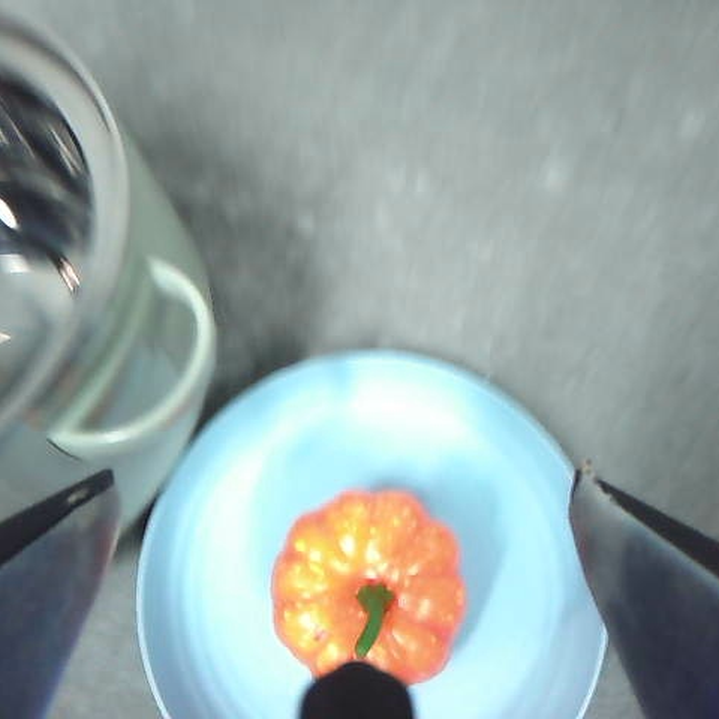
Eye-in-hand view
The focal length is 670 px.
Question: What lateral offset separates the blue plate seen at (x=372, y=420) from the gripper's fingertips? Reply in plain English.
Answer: 1.4 centimeters to the right to line up with the blue plate seen at (x=372, y=420).

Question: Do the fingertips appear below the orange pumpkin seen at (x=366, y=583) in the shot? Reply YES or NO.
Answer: NO.

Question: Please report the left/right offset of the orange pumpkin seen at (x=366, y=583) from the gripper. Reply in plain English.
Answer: It comes to 0.8 centimeters to the right.

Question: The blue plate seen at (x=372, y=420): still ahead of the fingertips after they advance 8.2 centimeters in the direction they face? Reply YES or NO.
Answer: YES

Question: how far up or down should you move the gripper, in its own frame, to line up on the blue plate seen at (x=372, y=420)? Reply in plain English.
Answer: The gripper's vertical error to the blue plate seen at (x=372, y=420), expressed in its own frame, is 7.9 centimeters down.

